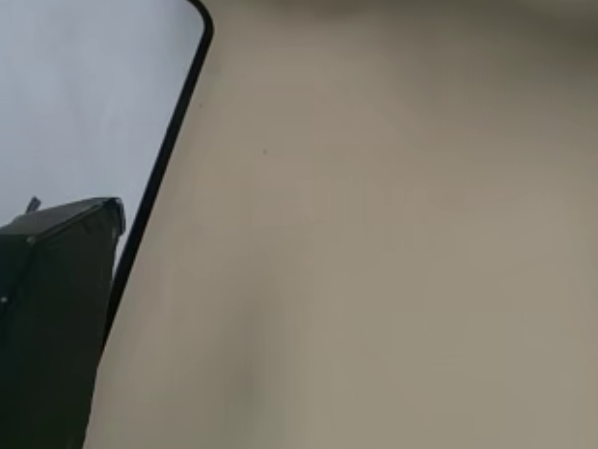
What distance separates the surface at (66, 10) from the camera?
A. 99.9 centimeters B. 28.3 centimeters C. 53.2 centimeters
B

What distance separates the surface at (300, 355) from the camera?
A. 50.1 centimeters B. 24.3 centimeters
B

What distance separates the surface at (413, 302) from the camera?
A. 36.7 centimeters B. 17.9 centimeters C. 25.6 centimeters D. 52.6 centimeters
C

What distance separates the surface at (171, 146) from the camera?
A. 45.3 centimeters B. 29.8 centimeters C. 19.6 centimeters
B

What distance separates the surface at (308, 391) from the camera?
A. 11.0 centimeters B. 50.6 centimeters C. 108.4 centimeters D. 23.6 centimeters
D

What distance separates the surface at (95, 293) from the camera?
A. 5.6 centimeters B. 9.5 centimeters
B

